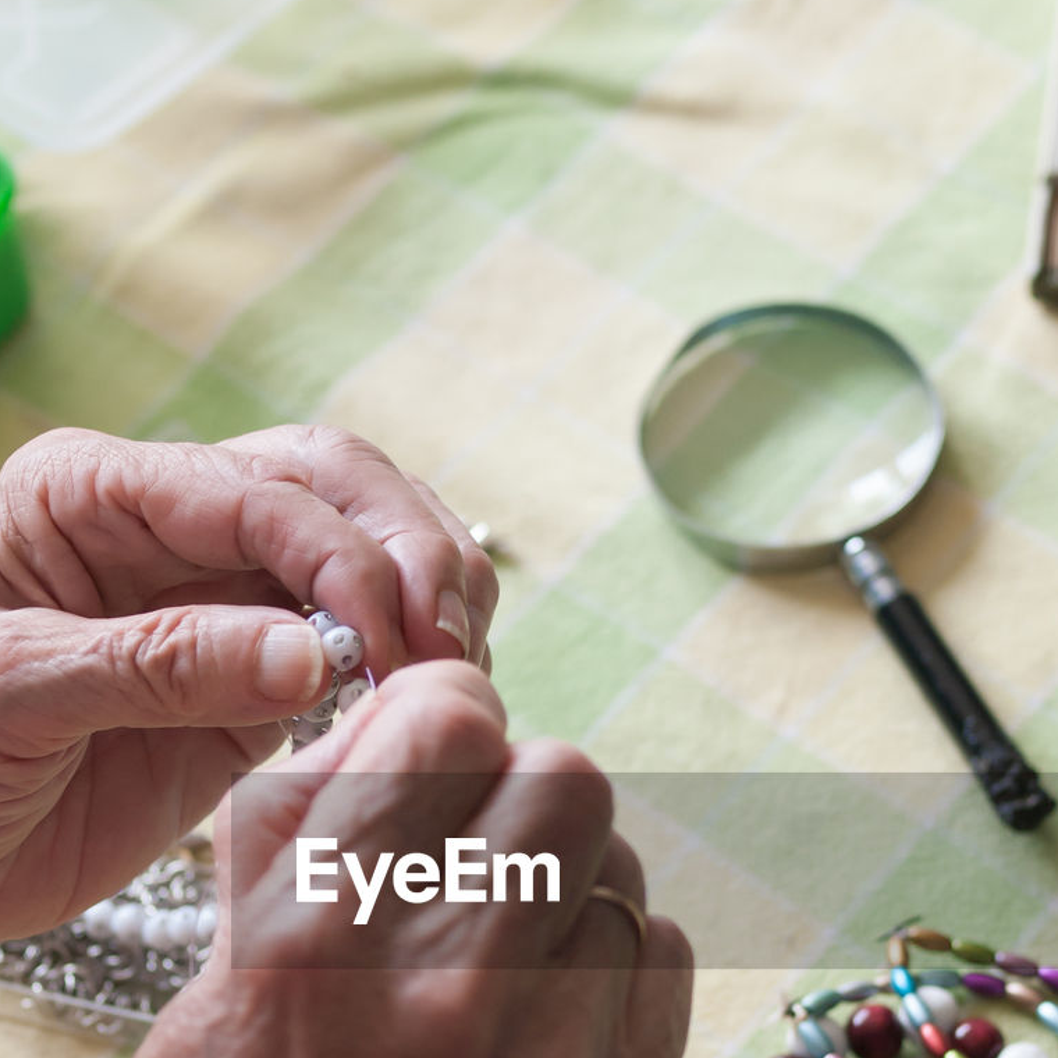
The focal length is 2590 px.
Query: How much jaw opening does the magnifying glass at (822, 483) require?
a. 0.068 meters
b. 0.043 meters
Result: a.
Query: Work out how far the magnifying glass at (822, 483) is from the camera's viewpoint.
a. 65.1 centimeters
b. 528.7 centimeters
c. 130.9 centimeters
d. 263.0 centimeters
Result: a.
